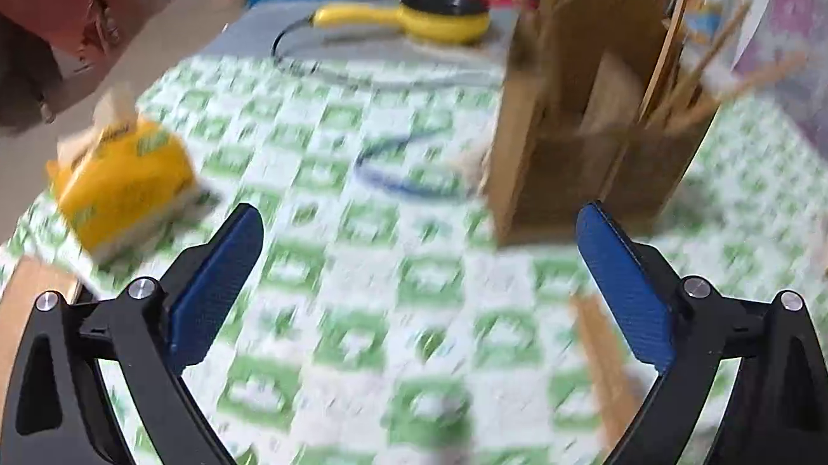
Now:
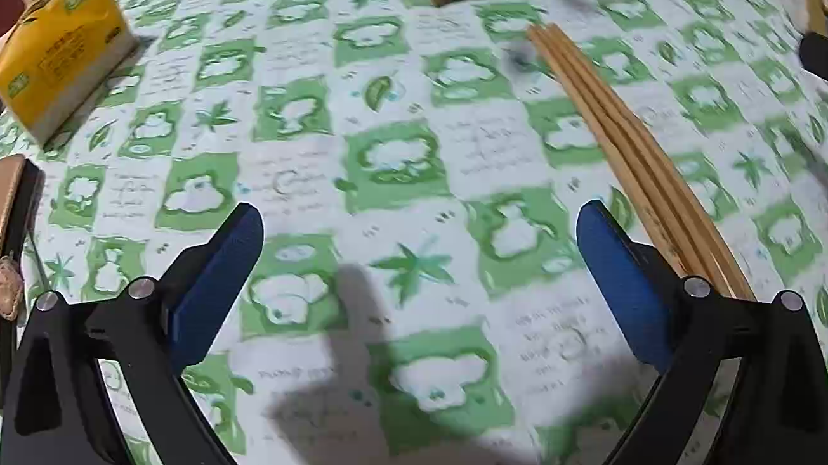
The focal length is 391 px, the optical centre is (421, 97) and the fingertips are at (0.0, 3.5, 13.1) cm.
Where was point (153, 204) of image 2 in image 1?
[215, 386]
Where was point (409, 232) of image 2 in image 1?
out of view
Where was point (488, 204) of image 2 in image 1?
[497, 456]
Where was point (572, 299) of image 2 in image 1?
out of view
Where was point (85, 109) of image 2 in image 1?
[146, 249]
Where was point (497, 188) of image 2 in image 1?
[508, 443]
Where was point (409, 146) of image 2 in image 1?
[446, 402]
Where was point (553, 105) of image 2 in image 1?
[573, 374]
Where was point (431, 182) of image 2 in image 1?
[458, 432]
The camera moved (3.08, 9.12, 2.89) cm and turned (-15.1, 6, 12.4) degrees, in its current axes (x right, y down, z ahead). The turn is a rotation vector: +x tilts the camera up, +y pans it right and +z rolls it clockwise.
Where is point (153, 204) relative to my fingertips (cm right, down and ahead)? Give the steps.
In image 1: (215, 386)
Lens distortion: too large to triangulate
Estimated depth ≈ 15.5 cm
Right of the camera ≈ -13.3 cm
Down from the camera ≈ 5.3 cm
Offset = (right, down, depth) - fingertips = (-13.3, 5.3, 15.5) - (0.0, 3.5, 13.1) = (-13.3, 1.8, 2.4) cm
Between the fingers? no
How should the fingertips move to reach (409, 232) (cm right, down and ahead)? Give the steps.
In image 1: out of view, so can't triangulate
Estimated depth ≈ 15.0 cm
Right of the camera ≈ -0.5 cm
Down from the camera ≈ 5.4 cm
Offset = (right, down, depth) - fingertips = (-0.5, 5.4, 15.0) - (0.0, 3.5, 13.1) = (-0.5, 1.9, 1.9) cm
Between the fingers? no
